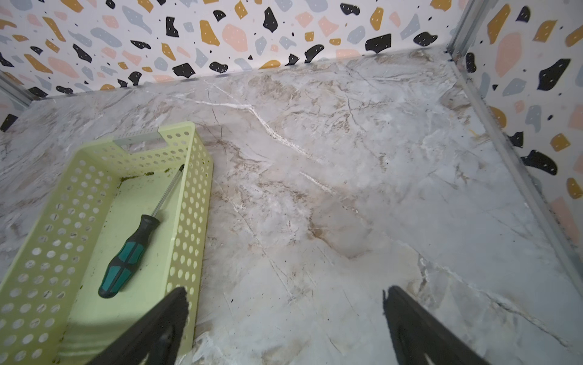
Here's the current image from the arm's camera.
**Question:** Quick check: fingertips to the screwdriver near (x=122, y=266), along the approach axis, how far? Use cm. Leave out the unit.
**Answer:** 14.2

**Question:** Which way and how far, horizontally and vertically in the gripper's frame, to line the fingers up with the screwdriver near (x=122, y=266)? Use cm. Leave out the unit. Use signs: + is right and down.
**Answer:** -22.4, 13.9

